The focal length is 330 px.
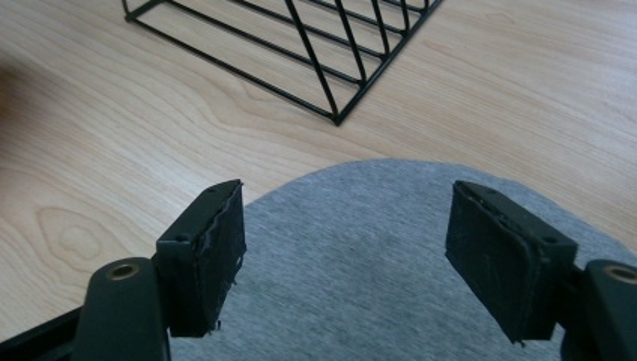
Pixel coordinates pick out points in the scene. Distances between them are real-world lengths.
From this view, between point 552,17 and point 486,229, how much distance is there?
25.1 centimetres

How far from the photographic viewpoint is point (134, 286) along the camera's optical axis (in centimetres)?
6.0

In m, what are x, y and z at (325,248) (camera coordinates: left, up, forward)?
(-0.003, -0.031, 0.147)

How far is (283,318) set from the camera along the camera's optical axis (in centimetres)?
13.2

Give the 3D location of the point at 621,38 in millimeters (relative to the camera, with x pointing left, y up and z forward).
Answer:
(-214, 100, 229)

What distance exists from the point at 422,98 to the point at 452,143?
3.7 centimetres

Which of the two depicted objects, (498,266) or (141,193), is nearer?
(498,266)

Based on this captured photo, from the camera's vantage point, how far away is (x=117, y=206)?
0.17 meters

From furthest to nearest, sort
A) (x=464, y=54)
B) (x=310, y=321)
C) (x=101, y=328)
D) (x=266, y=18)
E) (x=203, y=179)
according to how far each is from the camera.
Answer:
(x=266, y=18)
(x=464, y=54)
(x=203, y=179)
(x=310, y=321)
(x=101, y=328)

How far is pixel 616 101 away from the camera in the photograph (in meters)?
0.20

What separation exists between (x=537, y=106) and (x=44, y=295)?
27.8 cm

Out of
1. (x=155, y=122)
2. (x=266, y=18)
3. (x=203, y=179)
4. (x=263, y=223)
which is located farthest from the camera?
(x=266, y=18)

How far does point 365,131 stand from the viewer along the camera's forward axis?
0.621 feet

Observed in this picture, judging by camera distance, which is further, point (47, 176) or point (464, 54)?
point (464, 54)

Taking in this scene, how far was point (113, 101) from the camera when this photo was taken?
0.672ft

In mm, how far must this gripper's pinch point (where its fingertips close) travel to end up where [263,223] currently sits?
54

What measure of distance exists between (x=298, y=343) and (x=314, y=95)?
0.14 meters

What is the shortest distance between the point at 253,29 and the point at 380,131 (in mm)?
129

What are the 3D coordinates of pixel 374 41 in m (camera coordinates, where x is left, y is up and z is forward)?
(-0.040, 0.098, 0.230)

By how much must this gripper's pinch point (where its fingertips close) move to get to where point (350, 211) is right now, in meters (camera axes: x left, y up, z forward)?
(-0.007, -0.008, 0.044)

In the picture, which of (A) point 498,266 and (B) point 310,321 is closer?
(A) point 498,266

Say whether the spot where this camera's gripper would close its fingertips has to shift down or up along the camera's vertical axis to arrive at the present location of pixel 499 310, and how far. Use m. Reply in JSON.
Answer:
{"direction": "down", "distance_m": 0.023}

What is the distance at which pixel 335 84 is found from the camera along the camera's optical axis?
0.21m

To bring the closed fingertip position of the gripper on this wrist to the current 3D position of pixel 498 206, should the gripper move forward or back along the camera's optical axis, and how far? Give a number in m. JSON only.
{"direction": "back", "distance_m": 0.033}

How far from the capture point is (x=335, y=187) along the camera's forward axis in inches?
6.43

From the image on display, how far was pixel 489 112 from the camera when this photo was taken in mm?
196

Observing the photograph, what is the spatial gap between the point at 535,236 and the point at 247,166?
0.461 feet
